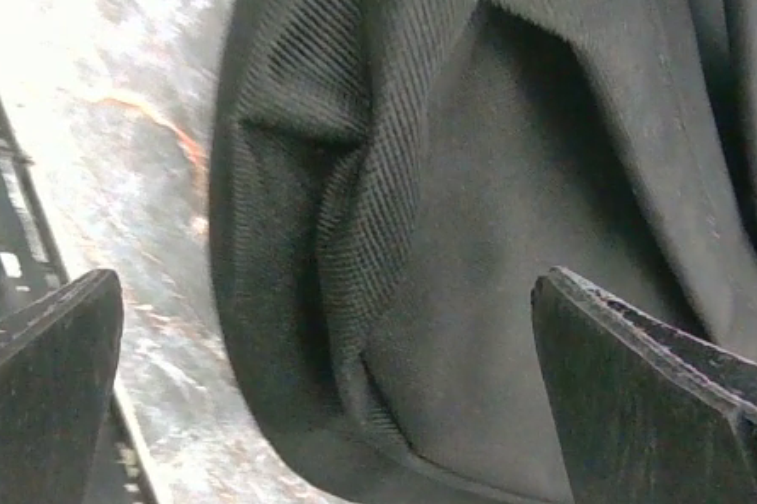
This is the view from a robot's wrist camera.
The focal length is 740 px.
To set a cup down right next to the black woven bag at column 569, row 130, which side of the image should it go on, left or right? right
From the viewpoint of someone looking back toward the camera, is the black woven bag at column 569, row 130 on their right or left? left
